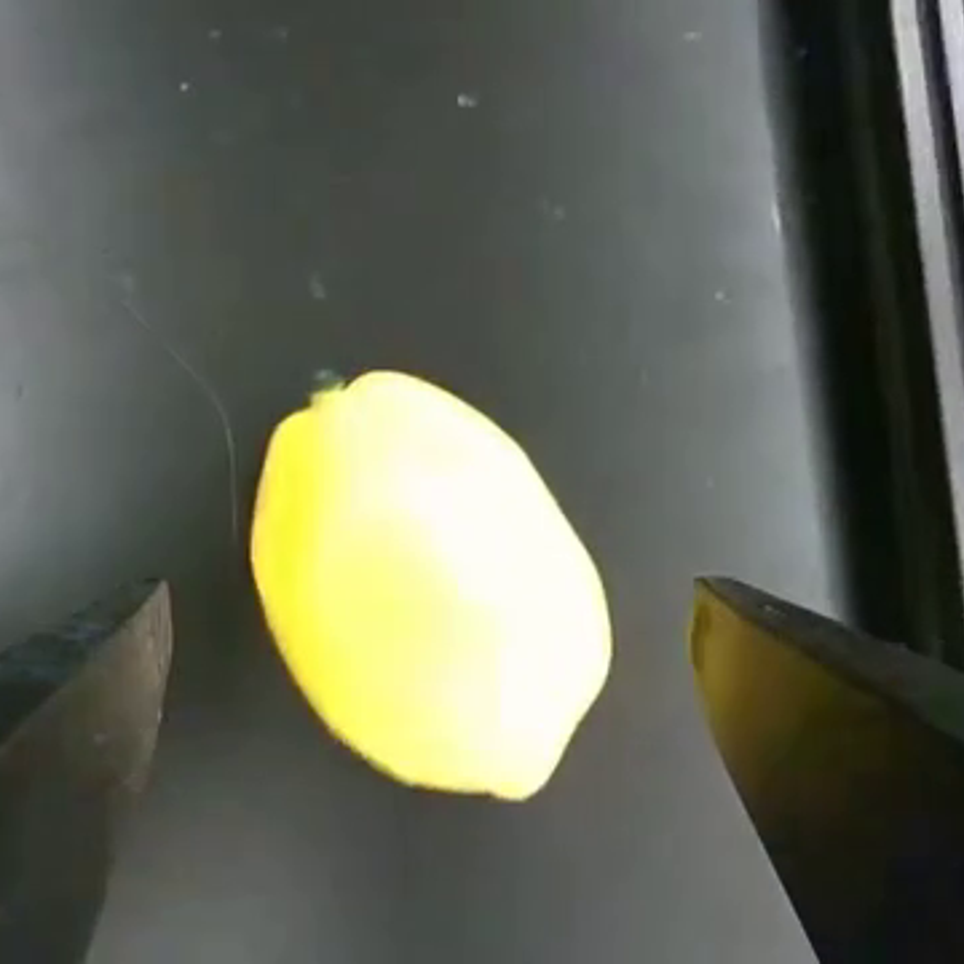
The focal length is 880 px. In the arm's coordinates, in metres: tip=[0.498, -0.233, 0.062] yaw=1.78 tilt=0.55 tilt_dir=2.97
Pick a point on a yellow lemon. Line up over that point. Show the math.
Yellow lemon: at (427, 622)
Going straight down, the gripper lands at: (417, 626)
Offset right in the picture ≈ 0.002 m
Offset up in the picture ≈ 0.001 m
Picture right, in the arm's axes = (cos(yaw), sin(yaw)) = (cos(1.78), sin(1.78)) = (-0.208, 0.978)
Picture up, in the arm's axes = (-sin(yaw), cos(yaw)) = (-0.978, -0.208)
Move = offset right × picture right + offset up × picture up = 0.002 × (-0.208, 0.978) + 0.001 × (-0.978, -0.208) = (-0.001, 0.002) m
Target = tip + move = (0.498, -0.233) + (-0.001, 0.002) = (0.497, -0.231) m
Distance to move = √((-0.001)² + 0.002²) = 0.002 m
Already lined up (within 0.02 m)? 0.002 < 0.02, so yes
